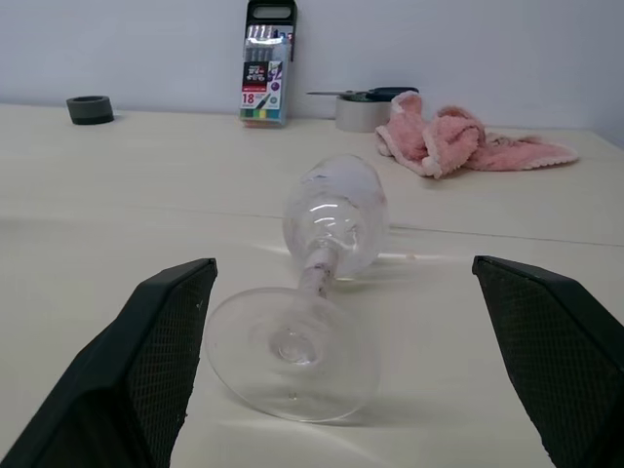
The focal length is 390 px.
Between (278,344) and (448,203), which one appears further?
(448,203)

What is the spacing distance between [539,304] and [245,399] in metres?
0.139

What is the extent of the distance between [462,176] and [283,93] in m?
0.315

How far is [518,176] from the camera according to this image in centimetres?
44.1

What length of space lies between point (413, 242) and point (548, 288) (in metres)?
0.233

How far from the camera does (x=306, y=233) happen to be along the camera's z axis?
245 millimetres

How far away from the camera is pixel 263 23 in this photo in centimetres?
61.7

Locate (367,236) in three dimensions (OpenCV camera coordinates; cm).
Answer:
(3.8, 0.2, 24.8)

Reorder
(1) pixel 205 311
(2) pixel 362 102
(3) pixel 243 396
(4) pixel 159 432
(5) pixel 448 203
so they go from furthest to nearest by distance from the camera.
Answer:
(2) pixel 362 102 → (5) pixel 448 203 → (3) pixel 243 396 → (1) pixel 205 311 → (4) pixel 159 432

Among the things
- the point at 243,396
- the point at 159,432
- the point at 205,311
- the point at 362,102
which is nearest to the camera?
the point at 159,432

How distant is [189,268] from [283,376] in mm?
113

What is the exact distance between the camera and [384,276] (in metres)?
0.261

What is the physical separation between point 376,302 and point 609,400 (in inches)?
6.88

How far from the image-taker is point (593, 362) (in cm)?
6.2

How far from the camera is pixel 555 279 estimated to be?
77 millimetres

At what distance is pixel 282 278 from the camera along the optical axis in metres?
0.256

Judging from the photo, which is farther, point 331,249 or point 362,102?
point 362,102

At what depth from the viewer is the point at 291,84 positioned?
0.675 m

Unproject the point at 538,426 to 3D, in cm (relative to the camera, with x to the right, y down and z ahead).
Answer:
(4.6, 3.8, 7.5)

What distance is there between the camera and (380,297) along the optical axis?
0.240 m

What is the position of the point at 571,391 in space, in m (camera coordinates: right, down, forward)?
(0.046, 0.028, 0.066)

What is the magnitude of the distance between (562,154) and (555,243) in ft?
0.799

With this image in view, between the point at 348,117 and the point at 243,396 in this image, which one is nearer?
the point at 243,396
